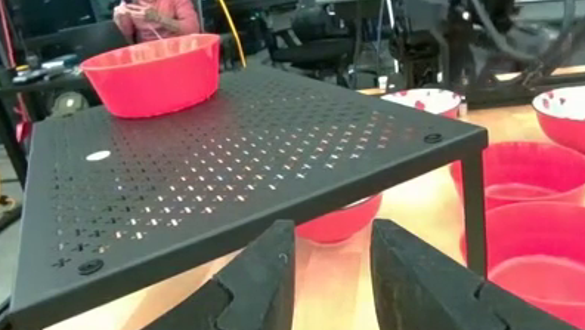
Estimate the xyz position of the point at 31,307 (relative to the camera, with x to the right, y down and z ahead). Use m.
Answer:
(-0.094, 0.051, 0.171)

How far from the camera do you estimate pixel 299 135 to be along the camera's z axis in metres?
0.29

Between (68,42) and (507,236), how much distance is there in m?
1.80

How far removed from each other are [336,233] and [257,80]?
0.536 ft

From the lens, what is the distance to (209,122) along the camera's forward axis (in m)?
0.35

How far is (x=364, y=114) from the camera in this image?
0.31 metres

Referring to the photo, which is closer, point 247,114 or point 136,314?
point 247,114

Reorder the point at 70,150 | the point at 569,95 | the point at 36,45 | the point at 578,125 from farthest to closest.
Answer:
the point at 36,45
the point at 569,95
the point at 578,125
the point at 70,150

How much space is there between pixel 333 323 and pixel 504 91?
0.51 metres

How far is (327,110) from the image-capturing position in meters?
0.34

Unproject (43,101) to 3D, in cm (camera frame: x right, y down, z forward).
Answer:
(-101.2, -25.8, 192.8)

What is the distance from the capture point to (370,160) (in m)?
0.24

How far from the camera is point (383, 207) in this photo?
0.51 meters

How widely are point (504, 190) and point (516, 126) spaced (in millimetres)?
202

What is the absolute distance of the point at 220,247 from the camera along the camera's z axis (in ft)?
0.66

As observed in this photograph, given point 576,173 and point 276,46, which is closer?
point 576,173

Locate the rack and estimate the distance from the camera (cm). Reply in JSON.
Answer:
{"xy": [244, 169], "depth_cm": 25.9}

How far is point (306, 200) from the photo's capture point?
21.7cm
